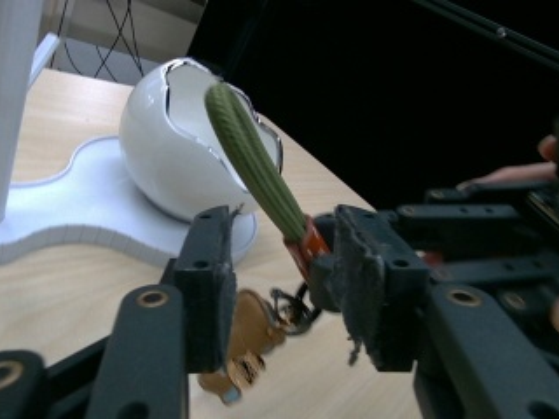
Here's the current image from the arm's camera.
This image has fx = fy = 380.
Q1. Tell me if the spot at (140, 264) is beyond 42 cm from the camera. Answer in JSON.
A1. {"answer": false}

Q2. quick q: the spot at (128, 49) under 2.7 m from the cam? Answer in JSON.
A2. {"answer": true}

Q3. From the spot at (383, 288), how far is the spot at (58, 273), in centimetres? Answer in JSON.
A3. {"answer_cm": 20.8}

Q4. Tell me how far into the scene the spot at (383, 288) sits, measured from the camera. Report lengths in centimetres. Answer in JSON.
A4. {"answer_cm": 7.4}

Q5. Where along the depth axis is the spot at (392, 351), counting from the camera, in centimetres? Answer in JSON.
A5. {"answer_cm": 7.8}

